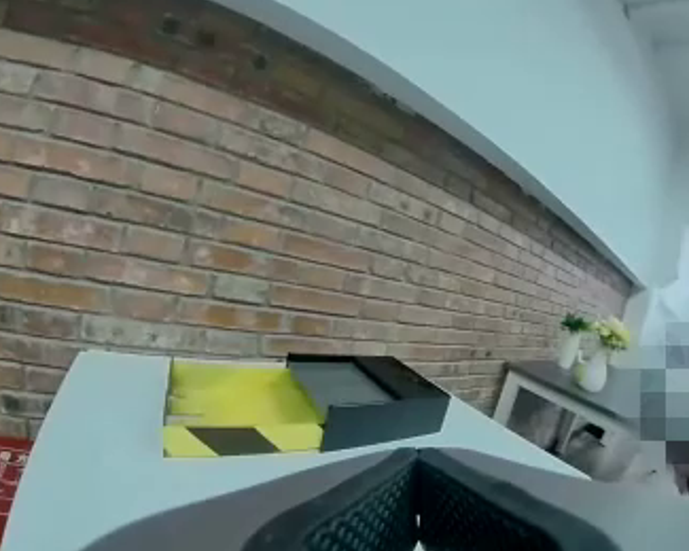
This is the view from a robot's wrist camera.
Prompt: depth from camera for the point at (x=380, y=189)
Use centimeters. Answer in JSON.
Response: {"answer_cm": 79.1}

Prompt: Is the point at (x=668, y=295) more in the foreground than the point at (x=338, y=160)? Answer in JSON.
Response: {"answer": false}

Prompt: Determine whether the point at (x=480, y=34) is positioned at a distance of less than 100 centimeters from the camera. Answer in JSON.
Response: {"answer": true}

Prompt: What distance separates the point at (x=257, y=253) from the point at (x=581, y=441), in centimeters? Answer in JSON.
Response: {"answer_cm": 297.2}

Prompt: Estimate how far the point at (x=338, y=160) lies from the point at (x=480, y=34) in the physical scene. Use centimeters. Answer in JSON.
Response: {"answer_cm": 50.4}

Prompt: Hey, which is nearer the camera, the point at (x=581, y=441) or the point at (x=609, y=223)? Answer in JSON.
Response: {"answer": "point at (x=609, y=223)"}

Prompt: What distance is there between the point at (x=380, y=189) and the point at (x=609, y=223), in centimeters? Answer in JSON.
Response: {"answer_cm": 132.8}

Prompt: Looking at this photo, what's the depth of the point at (x=257, y=253), in centimeters? Answer in JSON.
Response: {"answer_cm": 68.3}

